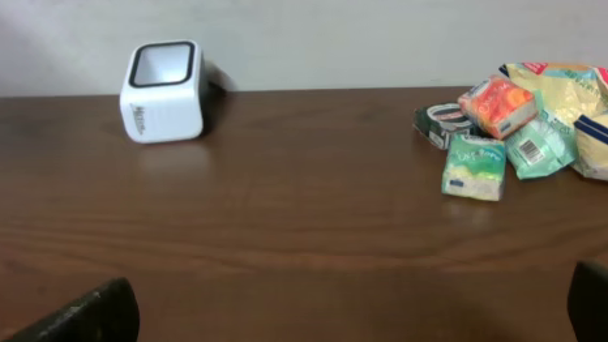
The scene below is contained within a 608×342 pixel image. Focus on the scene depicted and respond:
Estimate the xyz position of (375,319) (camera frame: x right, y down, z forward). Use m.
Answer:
(0.048, 0.098, 0.281)

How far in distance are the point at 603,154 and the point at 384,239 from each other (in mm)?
215

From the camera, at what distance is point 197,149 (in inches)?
19.64

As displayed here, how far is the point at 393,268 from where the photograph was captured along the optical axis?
0.317 m

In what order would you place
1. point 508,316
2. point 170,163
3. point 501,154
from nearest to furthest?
point 508,316
point 501,154
point 170,163

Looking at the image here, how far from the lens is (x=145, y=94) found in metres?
0.485

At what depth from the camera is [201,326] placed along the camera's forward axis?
29.3cm

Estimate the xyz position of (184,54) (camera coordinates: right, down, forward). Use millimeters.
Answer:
(-145, -144, 529)

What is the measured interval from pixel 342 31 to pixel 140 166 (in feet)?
1.000

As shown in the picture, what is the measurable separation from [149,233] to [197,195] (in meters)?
0.059

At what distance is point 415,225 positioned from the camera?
35.3 cm

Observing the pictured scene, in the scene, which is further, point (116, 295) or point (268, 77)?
point (268, 77)

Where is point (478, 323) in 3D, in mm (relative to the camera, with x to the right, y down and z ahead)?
(114, 99, 269)

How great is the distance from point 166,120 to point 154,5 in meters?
0.185

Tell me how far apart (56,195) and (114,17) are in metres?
0.274

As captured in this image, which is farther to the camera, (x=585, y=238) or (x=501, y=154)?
(x=501, y=154)

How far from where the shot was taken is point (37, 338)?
0.074m

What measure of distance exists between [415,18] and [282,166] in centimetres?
27.4

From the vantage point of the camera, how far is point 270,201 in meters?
0.403

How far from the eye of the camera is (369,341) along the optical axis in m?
0.268

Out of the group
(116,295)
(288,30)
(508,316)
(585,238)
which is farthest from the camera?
(288,30)

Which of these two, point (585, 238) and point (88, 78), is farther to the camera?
point (88, 78)

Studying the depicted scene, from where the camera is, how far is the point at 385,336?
0.269 meters
